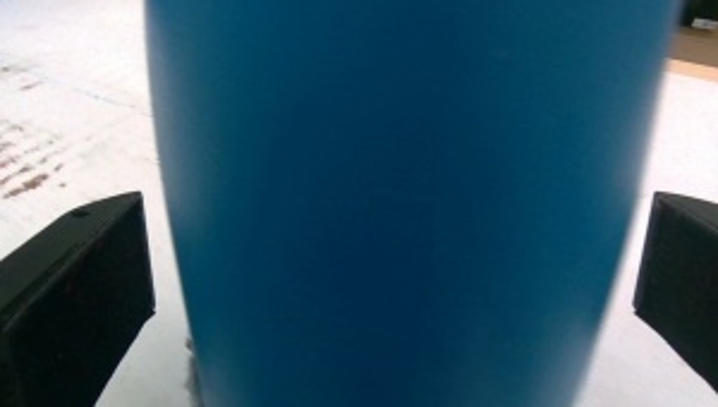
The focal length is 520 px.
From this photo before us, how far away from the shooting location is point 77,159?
0.202 m

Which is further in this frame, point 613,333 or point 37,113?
point 37,113

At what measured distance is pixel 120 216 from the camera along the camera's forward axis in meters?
0.082

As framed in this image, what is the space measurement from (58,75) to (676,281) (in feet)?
0.943

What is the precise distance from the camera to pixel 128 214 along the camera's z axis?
3.31 inches

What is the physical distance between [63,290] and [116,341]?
0.053ft

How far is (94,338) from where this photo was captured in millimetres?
74

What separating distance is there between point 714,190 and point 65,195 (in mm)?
242

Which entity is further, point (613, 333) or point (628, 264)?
point (628, 264)

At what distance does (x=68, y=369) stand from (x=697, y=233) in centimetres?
9.2

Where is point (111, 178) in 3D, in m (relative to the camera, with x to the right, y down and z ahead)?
(-0.093, -0.009, 0.192)

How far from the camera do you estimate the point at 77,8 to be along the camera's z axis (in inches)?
14.20

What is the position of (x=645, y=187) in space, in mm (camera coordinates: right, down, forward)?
(110, -6, 203)

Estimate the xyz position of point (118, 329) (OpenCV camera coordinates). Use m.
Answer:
(-0.037, 0.019, 0.080)

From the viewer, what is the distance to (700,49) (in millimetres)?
2083

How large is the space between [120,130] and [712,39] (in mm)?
2486

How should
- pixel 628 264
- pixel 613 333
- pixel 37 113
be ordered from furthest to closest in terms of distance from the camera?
pixel 37 113 → pixel 628 264 → pixel 613 333

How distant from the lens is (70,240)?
0.074 metres

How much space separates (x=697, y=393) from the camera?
0.131 meters

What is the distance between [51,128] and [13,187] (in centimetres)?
4.6

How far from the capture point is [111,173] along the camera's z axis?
0.640 feet

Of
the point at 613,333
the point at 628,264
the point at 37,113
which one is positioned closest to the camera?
the point at 613,333
